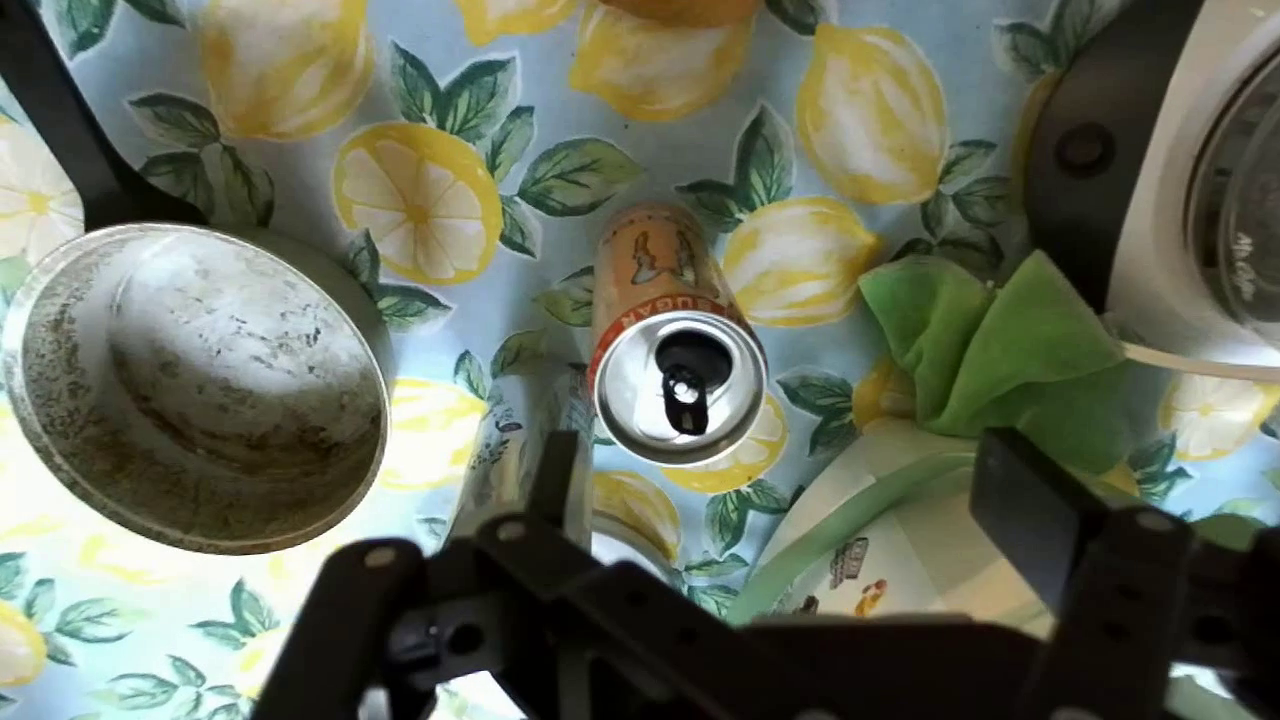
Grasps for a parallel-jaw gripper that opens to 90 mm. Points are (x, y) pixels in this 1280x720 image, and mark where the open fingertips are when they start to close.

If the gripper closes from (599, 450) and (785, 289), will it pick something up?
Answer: Yes

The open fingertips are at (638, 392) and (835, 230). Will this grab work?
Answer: No

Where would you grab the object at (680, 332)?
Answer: [[562, 381], [789, 339]]

